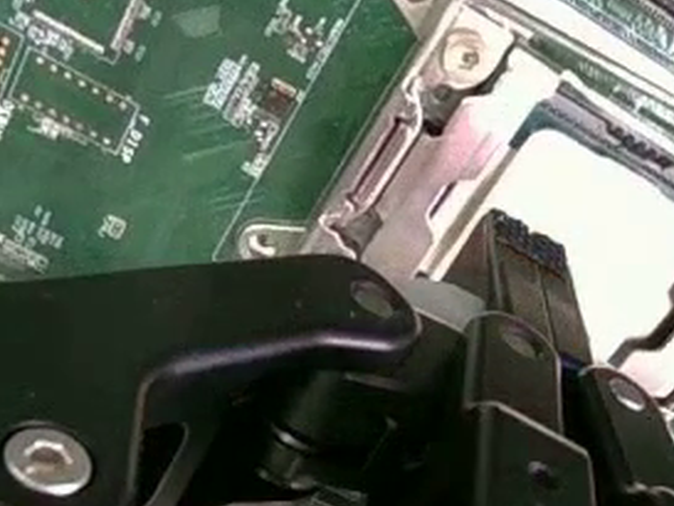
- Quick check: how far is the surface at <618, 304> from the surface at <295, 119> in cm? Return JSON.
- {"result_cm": 6.7}
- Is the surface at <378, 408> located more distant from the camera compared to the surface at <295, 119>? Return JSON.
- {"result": false}
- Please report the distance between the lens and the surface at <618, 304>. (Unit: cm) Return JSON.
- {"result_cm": 17.6}
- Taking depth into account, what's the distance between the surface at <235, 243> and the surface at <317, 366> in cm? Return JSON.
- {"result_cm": 8.4}
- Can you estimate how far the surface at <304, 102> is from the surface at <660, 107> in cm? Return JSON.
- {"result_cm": 6.1}
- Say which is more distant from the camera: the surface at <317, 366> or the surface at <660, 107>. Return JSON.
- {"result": "surface at <660, 107>"}
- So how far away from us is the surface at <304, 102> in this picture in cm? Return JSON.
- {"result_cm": 17.3}
